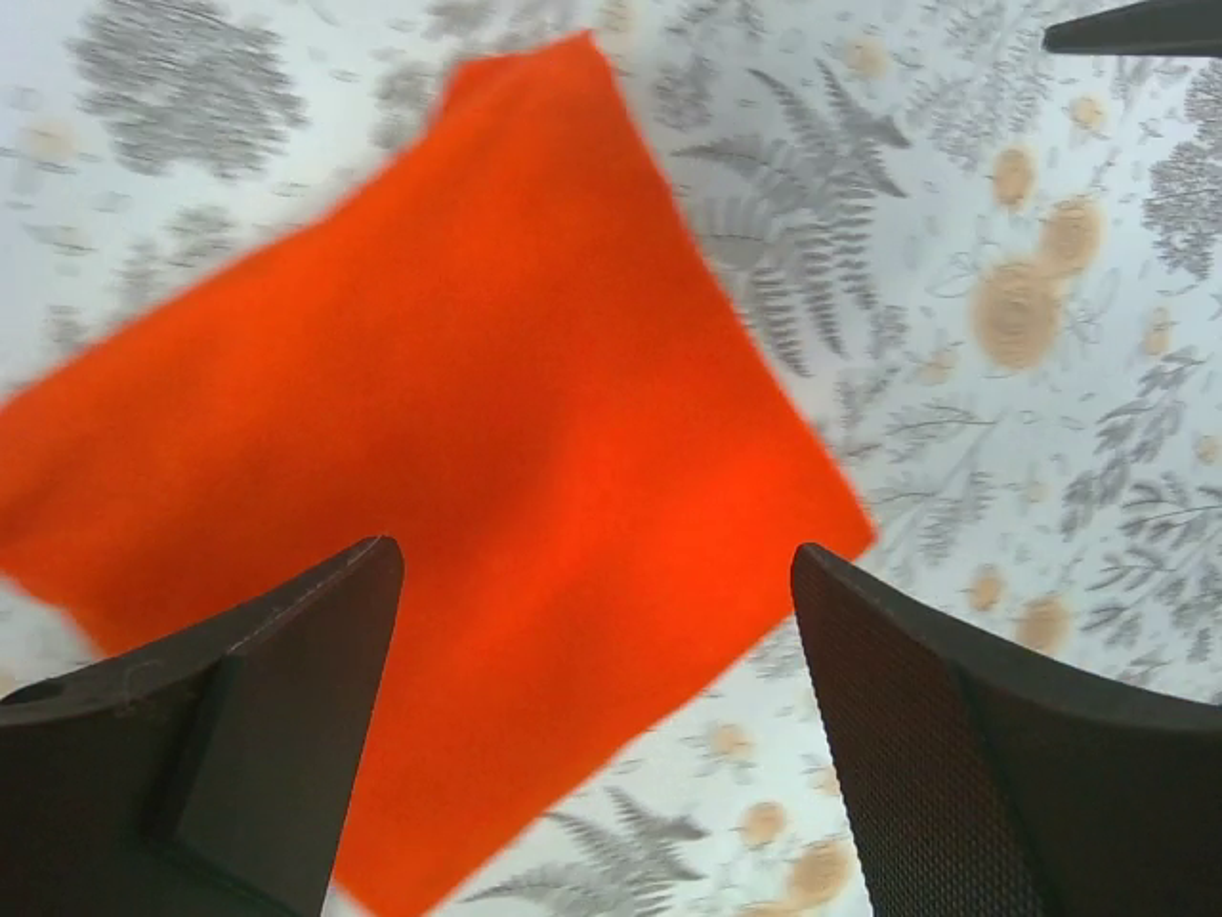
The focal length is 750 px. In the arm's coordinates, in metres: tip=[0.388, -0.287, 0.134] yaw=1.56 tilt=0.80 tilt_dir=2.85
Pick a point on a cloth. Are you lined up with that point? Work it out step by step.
Cloth: at (493, 367)
Where the gripper would land if lowered straight down: (508, 486)
Gap right in the image ≈ -0.004 m
Gap up in the image ≈ 0.039 m
Image right, in the arm's axes = (cos(yaw), sin(yaw)) = (cos(1.56), sin(1.56)) = (0.011, 1.000)
Image up, in the arm's axes = (-sin(yaw), cos(yaw)) = (-1.000, 0.011)
Move = gap right × image right + gap up × image up = -0.004 × (0.011, 1.000) + 0.039 × (-1.000, 0.011) = (-0.039, -0.004) m
New position = tip + move = (0.388, -0.287) + (-0.039, -0.004) = (0.349, -0.291) m
Distance to move = √((-0.039)² + (-0.004)²) = 0.039 m
Lined up (within 0.02 m)? 0.039 ≥ 0.02, so no
